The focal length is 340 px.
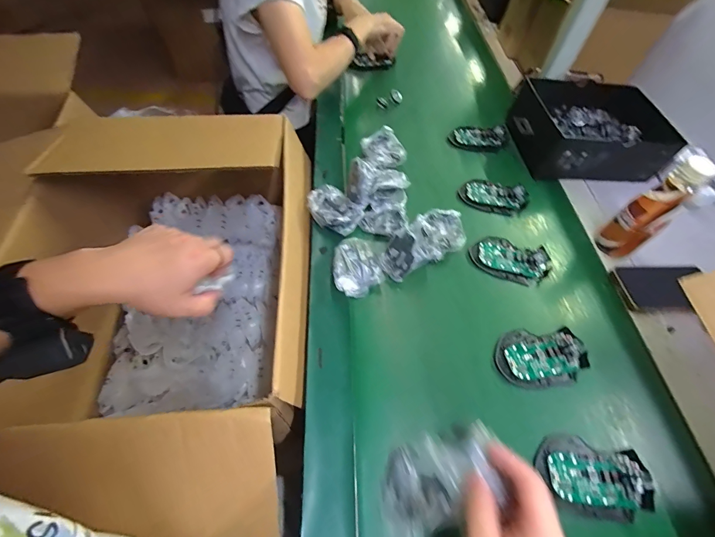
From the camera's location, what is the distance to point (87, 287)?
302 millimetres

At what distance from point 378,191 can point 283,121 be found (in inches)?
8.72

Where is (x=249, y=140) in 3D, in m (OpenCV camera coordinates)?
(-0.191, -0.227, 0.604)

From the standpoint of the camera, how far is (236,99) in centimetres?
94.1

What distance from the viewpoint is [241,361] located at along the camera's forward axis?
650 millimetres

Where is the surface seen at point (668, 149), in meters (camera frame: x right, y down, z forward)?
(0.520, -0.200, 0.571)

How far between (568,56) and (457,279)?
507 millimetres

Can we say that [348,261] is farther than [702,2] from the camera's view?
No

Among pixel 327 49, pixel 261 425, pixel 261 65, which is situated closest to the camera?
pixel 261 425

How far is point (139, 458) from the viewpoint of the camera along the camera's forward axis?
0.354 meters

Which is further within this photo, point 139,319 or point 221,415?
point 139,319

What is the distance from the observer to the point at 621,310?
19.40 inches

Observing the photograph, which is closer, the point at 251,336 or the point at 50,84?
the point at 251,336

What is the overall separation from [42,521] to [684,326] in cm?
70.9

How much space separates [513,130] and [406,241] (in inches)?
14.85

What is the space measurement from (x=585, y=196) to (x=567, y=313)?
25.6 centimetres

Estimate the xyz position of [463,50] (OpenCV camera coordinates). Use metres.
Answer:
(0.336, -0.690, 1.079)

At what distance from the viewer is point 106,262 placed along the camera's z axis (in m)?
0.315

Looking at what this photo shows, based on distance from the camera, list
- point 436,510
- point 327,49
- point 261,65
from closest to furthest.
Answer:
point 436,510
point 327,49
point 261,65

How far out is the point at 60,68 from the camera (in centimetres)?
77.3

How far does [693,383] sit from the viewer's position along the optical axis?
0.437 metres

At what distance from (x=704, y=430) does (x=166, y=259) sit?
0.643 meters

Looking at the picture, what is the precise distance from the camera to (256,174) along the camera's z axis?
0.714 metres
